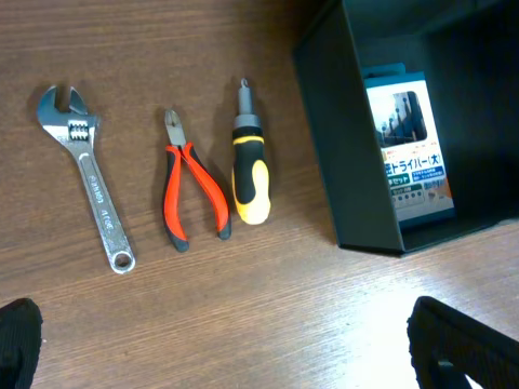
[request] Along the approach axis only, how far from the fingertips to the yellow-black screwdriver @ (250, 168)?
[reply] Roughly 7.1 inches ahead of the tips.
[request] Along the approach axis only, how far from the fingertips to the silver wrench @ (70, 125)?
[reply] Roughly 7.2 inches ahead of the tips.
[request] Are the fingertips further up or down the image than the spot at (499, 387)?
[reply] In the image, the fingertips appear further up.
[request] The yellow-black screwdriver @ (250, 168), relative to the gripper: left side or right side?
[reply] Right.
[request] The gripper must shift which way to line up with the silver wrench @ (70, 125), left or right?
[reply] Easy: left.
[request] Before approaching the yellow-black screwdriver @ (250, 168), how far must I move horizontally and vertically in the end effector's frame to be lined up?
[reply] It's 0.5 inches right and 1.1 inches down.
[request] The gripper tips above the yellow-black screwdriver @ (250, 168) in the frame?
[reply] No.
